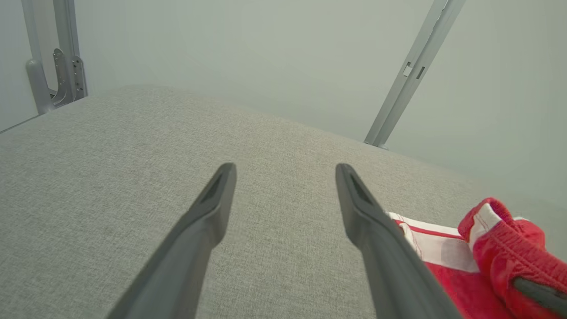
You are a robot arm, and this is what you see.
The distance from the camera to the spot at pixel (x=303, y=215) is 10.0 inches.
The distance from the camera to the spot at pixel (x=292, y=114) is 28.6 inches.
The distance from the camera to the spot at pixel (x=264, y=127) is 15.3 inches.
The distance from the camera to the spot at pixel (x=268, y=196) is 10.3 inches.
The distance from the camera to the spot at pixel (x=127, y=58) is 26.6 inches.
The distance from the camera to the spot at pixel (x=61, y=11) is 23.3 inches.
By my estimate, the spot at pixel (x=77, y=13) is 24.3 inches from the camera.
The actual distance between the spot at pixel (x=268, y=196) and the spot at pixel (x=264, y=127) is close to 6.1 inches.
